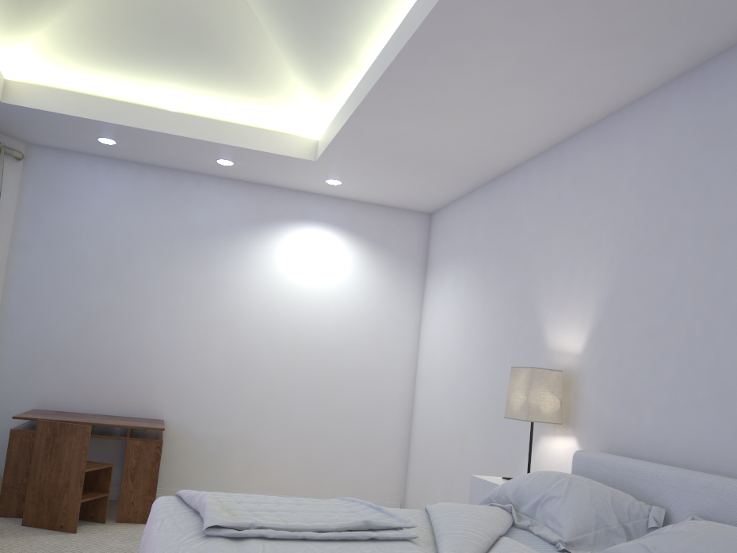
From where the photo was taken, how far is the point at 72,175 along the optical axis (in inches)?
205

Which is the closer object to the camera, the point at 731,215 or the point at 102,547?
the point at 731,215

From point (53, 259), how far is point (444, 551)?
13.4 ft

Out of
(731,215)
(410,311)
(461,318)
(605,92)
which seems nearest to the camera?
(731,215)

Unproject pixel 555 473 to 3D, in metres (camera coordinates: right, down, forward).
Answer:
(0.78, 0.83, 2.92)

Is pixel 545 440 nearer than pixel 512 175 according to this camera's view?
Yes

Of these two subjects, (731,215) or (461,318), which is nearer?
(731,215)

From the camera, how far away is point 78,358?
199 inches

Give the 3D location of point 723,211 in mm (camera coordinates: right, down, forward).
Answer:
(1392, -252, 2778)

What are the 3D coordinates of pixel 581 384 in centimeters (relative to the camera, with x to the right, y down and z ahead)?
(107, 54, 352)

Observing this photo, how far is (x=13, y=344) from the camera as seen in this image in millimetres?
4947

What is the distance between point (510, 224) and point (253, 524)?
2971mm

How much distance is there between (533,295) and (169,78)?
269cm

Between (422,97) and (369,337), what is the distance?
2505 millimetres

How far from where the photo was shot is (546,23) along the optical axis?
284 centimetres

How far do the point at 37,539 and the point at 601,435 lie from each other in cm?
300

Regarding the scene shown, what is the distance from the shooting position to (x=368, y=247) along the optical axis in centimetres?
579

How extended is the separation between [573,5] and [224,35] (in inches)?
94.3

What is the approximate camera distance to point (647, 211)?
10.6ft

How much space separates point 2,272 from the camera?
4.97 m

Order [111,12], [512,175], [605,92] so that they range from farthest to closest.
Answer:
[512,175], [111,12], [605,92]

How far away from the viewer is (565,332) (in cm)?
373

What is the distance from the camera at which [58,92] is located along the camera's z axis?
4447mm
